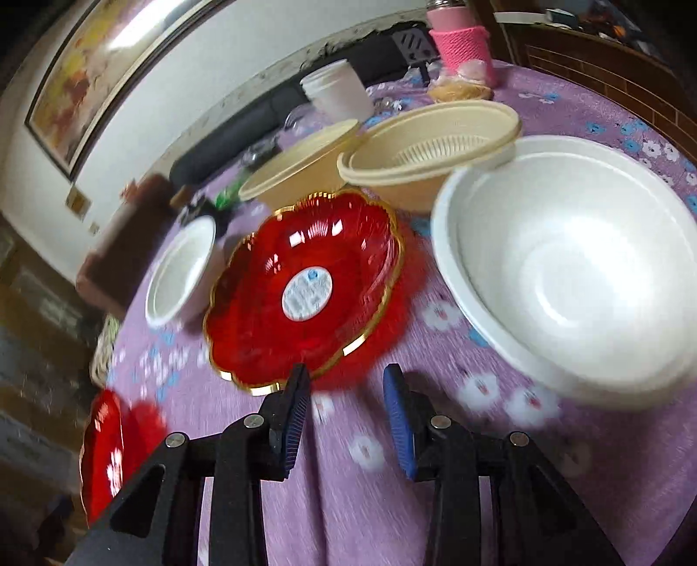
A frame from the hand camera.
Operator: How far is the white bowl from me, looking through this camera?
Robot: Roughly 11.3 centimeters from the viewpoint.
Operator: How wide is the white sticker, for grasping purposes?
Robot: It measures about 4.4 centimeters.
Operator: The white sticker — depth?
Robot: 20.1 centimeters, roughly.
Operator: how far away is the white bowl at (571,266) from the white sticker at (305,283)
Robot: Somewhere around 18.3 centimeters.
